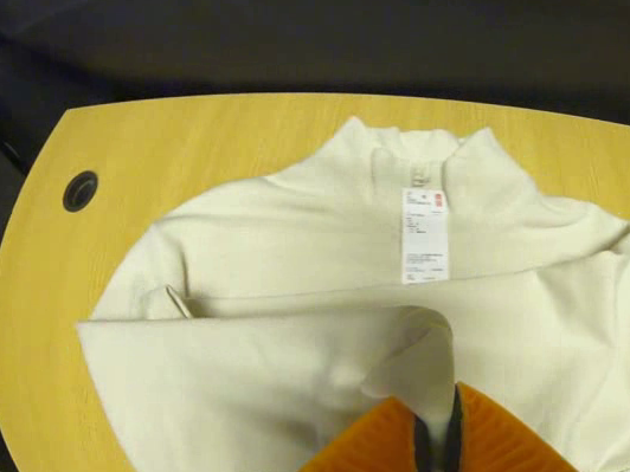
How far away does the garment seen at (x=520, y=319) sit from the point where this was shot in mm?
238 mm

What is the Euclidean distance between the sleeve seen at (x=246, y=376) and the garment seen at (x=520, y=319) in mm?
202 mm

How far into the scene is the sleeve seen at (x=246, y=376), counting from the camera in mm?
247 mm

